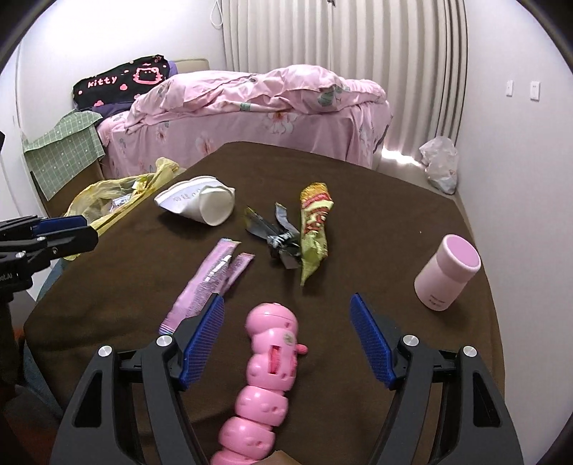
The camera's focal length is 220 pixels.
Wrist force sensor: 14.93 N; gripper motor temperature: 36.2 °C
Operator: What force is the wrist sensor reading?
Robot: The wrist force sensor is reading 14.93 N.
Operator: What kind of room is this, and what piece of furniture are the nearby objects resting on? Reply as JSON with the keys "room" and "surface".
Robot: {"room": "bedroom", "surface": "table"}
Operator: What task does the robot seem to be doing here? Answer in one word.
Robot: Tidying
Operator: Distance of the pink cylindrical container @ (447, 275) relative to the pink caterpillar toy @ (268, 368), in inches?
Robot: About 6.8 in
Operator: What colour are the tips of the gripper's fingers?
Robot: The tips of the gripper's fingers are blue.
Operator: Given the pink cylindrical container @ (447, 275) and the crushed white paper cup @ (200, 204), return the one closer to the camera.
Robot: The pink cylindrical container
